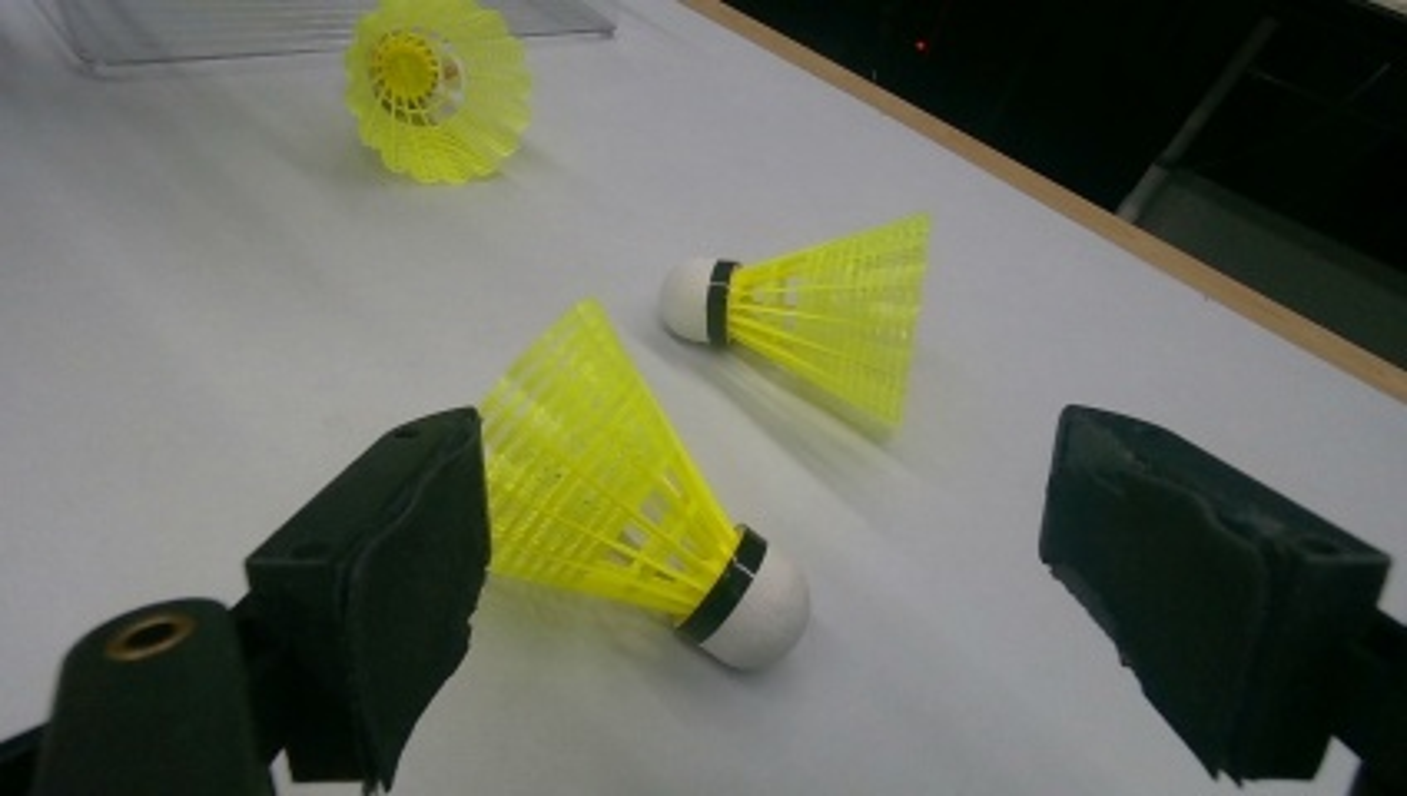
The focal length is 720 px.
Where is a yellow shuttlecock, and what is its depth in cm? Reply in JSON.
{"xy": [612, 529], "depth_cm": 14.4}
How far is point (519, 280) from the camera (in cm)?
24.0
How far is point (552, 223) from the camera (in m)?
0.267
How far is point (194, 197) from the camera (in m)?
0.231
